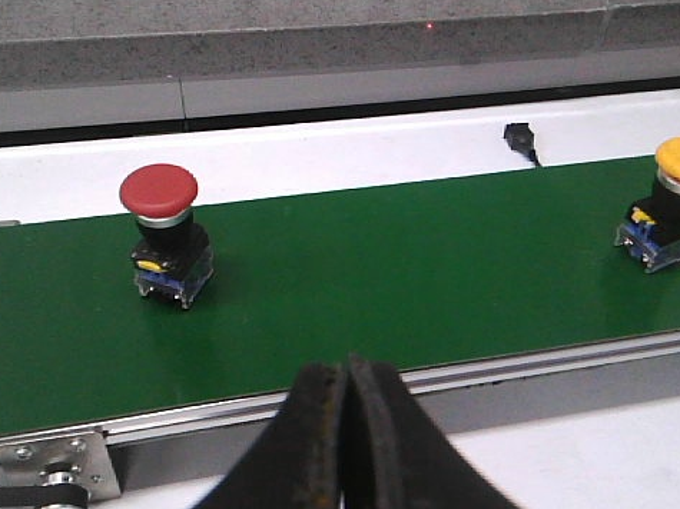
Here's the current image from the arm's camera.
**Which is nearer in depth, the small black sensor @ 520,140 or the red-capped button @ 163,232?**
red-capped button

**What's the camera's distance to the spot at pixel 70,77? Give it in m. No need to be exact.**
0.56

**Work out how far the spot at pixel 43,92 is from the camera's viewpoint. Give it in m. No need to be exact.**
0.58

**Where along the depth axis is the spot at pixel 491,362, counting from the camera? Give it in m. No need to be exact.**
0.38

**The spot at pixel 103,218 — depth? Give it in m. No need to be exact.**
0.44

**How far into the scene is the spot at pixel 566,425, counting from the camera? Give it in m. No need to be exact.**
0.43

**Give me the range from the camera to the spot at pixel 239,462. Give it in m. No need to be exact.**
0.08

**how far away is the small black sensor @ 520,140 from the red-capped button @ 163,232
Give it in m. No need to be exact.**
0.37

